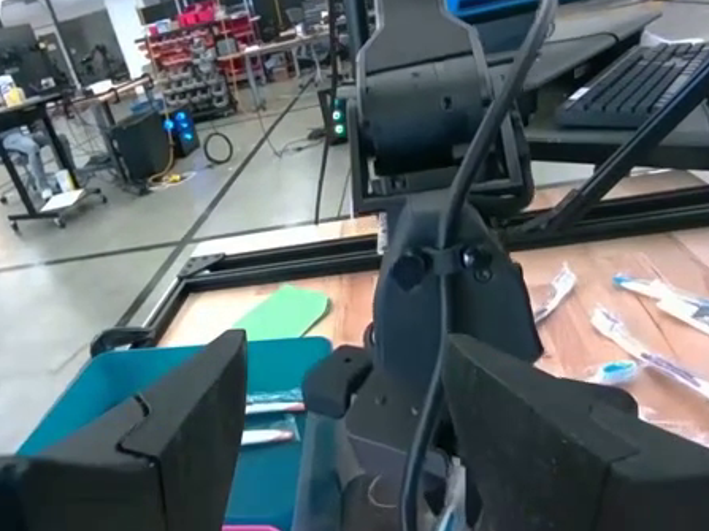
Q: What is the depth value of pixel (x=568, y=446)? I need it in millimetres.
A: Around 68 millimetres
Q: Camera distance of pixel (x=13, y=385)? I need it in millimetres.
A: Around 2104 millimetres
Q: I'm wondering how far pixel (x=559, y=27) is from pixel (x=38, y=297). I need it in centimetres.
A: Around 294.1 centimetres
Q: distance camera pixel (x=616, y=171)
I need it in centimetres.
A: Around 62.2 centimetres
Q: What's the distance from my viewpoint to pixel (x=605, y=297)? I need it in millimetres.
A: Around 557 millimetres
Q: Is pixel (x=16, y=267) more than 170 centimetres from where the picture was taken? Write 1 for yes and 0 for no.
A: 1
